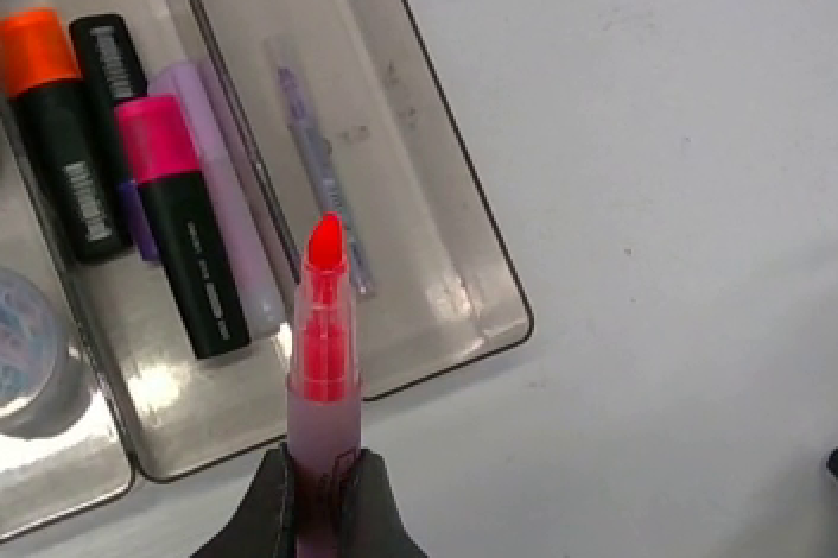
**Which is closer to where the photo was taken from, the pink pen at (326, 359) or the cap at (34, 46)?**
pink pen

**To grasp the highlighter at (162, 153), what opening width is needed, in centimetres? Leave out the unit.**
2.3

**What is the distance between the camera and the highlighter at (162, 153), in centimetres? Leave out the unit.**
36.5

